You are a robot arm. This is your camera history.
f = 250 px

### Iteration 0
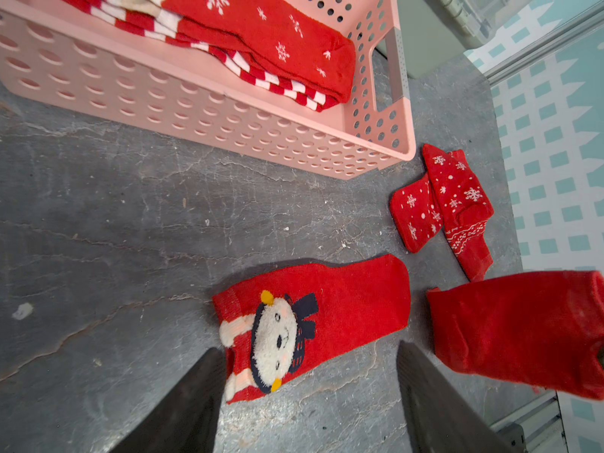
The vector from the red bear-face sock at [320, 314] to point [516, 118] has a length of 77 cm.
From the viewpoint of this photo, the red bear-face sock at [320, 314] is 23 cm away.

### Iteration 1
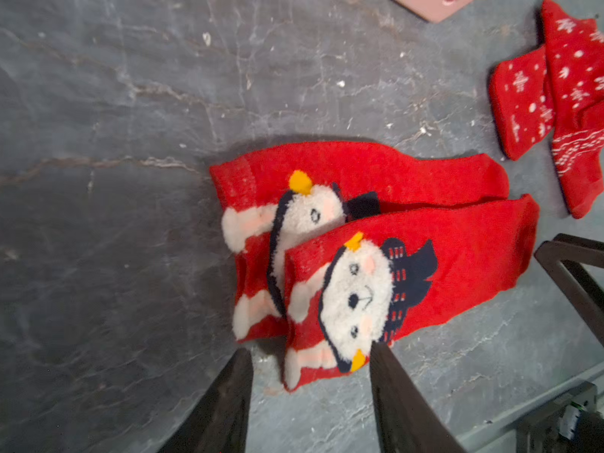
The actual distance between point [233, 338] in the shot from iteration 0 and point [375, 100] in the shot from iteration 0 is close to 25 cm.
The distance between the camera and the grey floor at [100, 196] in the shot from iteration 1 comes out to 9 cm.
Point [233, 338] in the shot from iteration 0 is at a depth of 18 cm.
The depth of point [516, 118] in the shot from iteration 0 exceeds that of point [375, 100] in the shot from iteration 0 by 38 cm.
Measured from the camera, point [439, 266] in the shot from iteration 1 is 16 cm away.
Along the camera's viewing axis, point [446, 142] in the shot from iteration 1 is 19 cm out.
